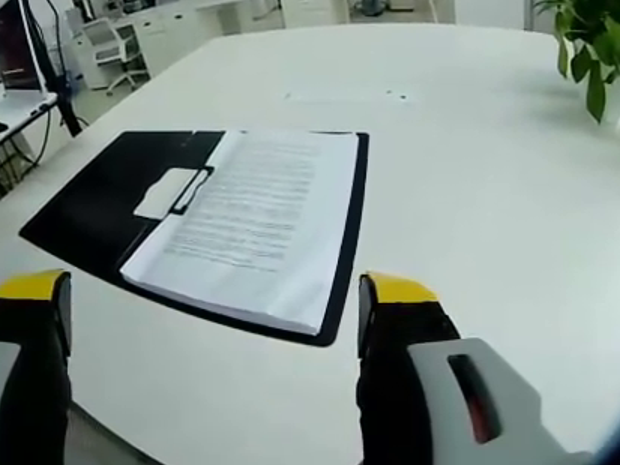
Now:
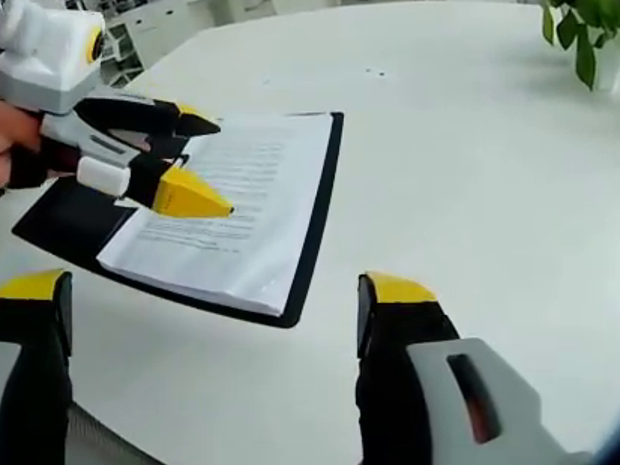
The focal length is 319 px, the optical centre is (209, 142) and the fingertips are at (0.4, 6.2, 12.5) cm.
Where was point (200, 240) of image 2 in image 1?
[233, 258]
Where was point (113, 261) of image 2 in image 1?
[138, 275]
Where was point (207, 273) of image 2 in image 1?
[244, 292]
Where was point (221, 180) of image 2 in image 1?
[251, 196]
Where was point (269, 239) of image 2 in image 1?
[305, 259]
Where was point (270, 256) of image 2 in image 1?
[306, 276]
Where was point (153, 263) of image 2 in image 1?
[184, 279]
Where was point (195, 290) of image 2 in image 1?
[231, 308]
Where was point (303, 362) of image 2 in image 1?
[322, 373]
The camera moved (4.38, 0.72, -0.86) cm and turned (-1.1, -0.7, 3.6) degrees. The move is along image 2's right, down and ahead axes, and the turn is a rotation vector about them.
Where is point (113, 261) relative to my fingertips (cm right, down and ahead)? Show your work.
Same point in image 1: (138, 275)
Lens distortion: too large to triangulate
Depth by eye ~ 32.7 cm
Right of the camera ~ -10.7 cm
Down from the camera ~ 13.4 cm
Offset = (right, down, depth) - fingertips = (-10.7, 13.4, 32.7) - (0.4, 6.2, 12.5) = (-11.1, 7.2, 20.2) cm
Between the fingers? no
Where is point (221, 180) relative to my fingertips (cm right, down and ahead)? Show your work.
Same point in image 1: (251, 196)
Lens distortion: small
With the camera's turn undone = (251, 196) rotated by (1.1, 0.7, -3.6) degrees = (258, 187)
Disparity in x = 258 - 221 = 37 px
Pixels from centre = 258 - 209 = 49 px
Depth = (focal length * move right - pixels from centre * move ahead) / disparity = (319 * 4.38 - 49 * (-0.86)) / 37 = (1397.22 - (-42.14)) / 37 = 1439.36 / 37 = 38.9 cm
Right of the camera = (x - centre x) * depth / focal length = (221 - 209) * 38.9 / 319 = 1.5 cm
Down from the camera = (y - centre y) * depth / focal length = (180 - 142) * 38.9 / 319 = 4.6 cm
Offset = (right, down, depth) - fingertips = (1.5, 4.6, 38.9) - (0.4, 6.2, 12.5) = (1.1, -1.6, 26.4) cm
Between the fingers? no
